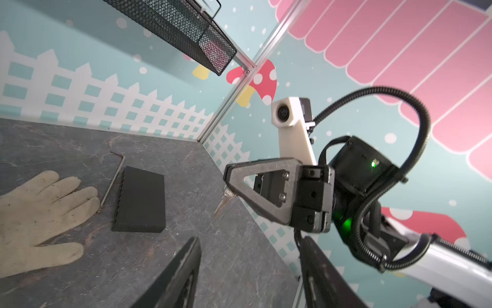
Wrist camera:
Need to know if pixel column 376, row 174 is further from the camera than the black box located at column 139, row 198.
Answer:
No.
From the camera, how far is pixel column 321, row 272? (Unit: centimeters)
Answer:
6.5
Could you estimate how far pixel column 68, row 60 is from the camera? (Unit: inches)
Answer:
15.8
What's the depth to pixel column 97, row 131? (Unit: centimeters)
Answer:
49.6
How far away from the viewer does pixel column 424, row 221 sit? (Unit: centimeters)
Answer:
51.5
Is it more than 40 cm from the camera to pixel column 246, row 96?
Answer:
Yes.
